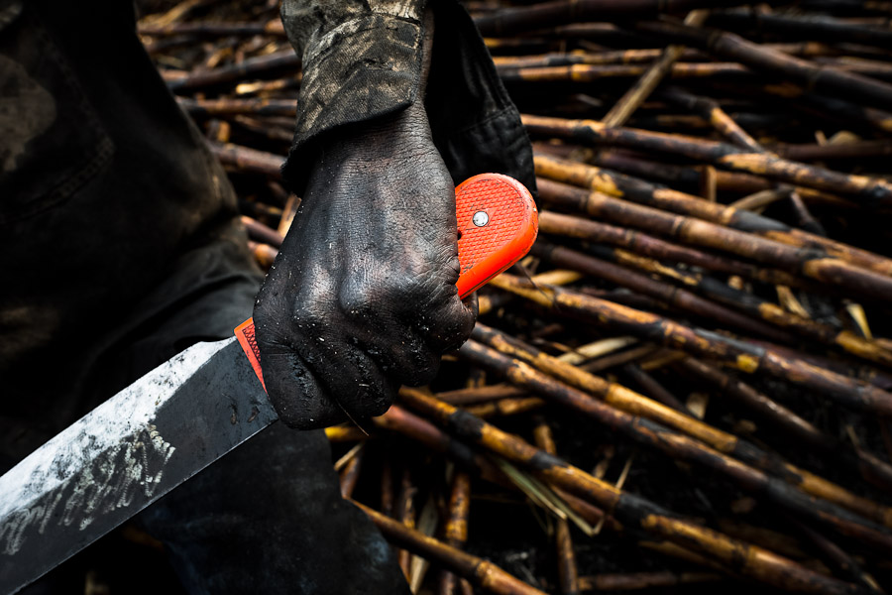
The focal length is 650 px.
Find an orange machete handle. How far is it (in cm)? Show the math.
Pixel: (479, 239)
Opposite edges: (247, 355), (532, 203)
Size in pixels = sqrt((532 - 247)^2 + (355 - 203)^2) = 323 px
Physical size: about 13.5 cm
Distance = focal length * physical size / size in pixels = 650 * 13.5 / 323 = 27.2 cm
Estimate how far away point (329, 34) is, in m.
0.297
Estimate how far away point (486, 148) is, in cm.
34.8
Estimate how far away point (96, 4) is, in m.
0.382
